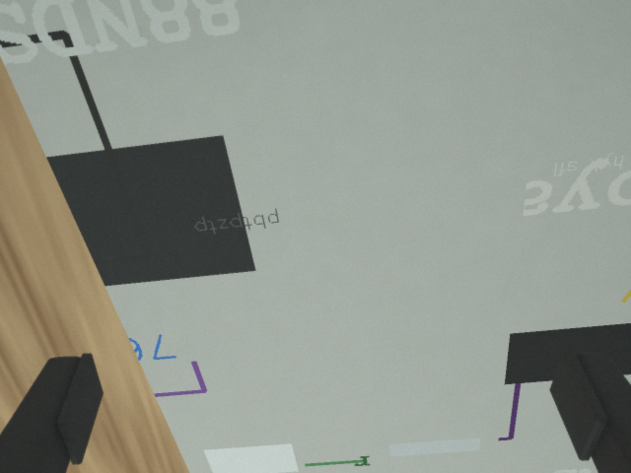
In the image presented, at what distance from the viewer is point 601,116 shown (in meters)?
0.144

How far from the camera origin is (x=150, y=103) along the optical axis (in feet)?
0.457

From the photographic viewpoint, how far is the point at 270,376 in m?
0.200

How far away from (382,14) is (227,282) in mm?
85

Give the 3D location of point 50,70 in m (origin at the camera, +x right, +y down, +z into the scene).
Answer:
(-0.059, -0.037, 0.134)

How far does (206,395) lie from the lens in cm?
20.6

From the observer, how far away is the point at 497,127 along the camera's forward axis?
0.145 metres

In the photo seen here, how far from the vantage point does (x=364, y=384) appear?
203 mm

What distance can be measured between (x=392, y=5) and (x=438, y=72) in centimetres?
1.8

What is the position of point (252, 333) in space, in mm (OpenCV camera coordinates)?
(-19, 30, 187)

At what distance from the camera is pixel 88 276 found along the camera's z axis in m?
0.172

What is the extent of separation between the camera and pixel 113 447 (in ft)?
0.737

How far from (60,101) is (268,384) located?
0.111m

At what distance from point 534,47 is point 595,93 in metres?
0.019

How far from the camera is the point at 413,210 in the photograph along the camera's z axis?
15.9 centimetres

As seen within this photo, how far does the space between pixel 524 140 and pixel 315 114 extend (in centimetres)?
5.0

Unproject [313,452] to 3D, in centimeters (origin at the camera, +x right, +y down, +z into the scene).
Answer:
(-0.1, 8.1, 22.8)

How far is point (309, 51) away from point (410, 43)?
22 millimetres
